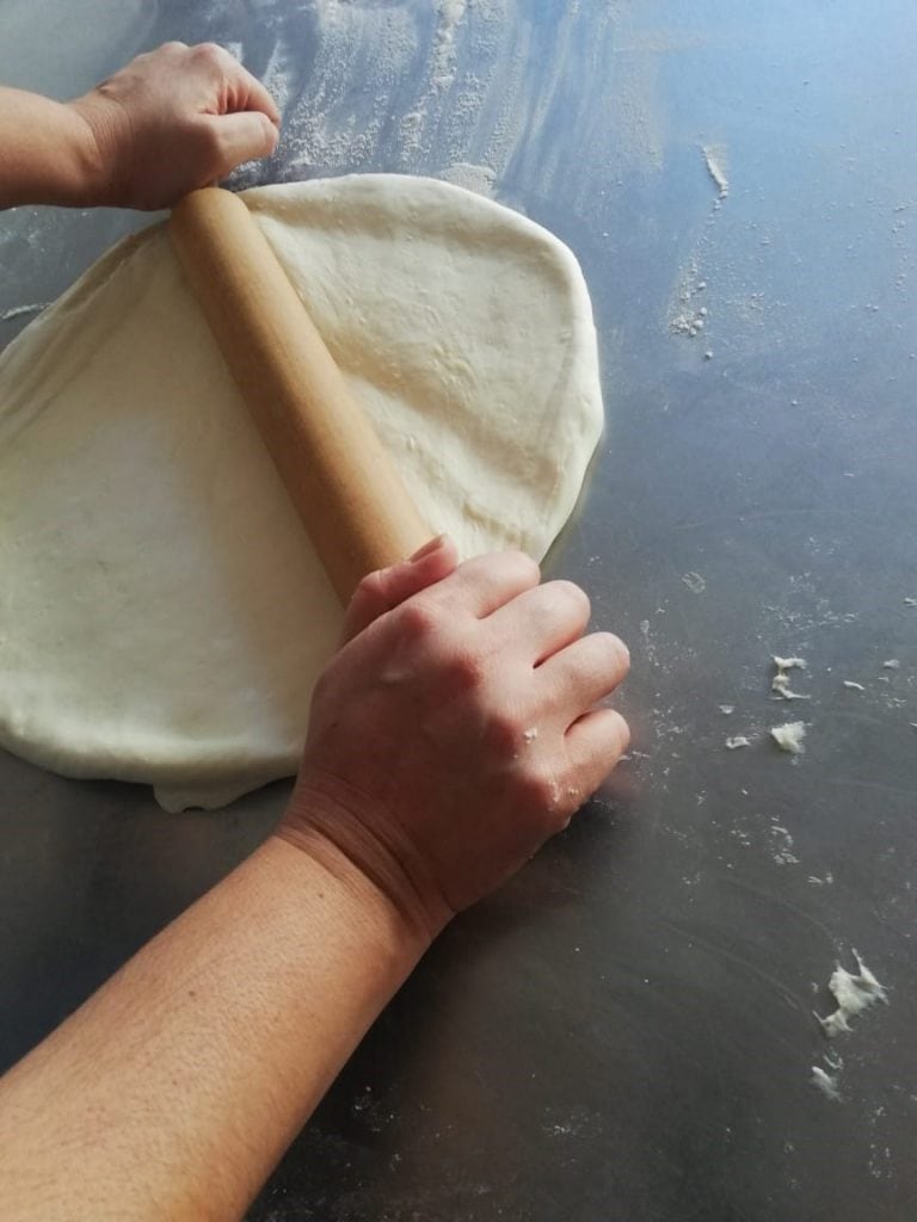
distance from camera to point 268,769	0.818 m.
nearer the camera, point 417,600 or point 711,473	Point 417,600.
the wooden rolling pin at 294,393 observed depth	0.868 m.
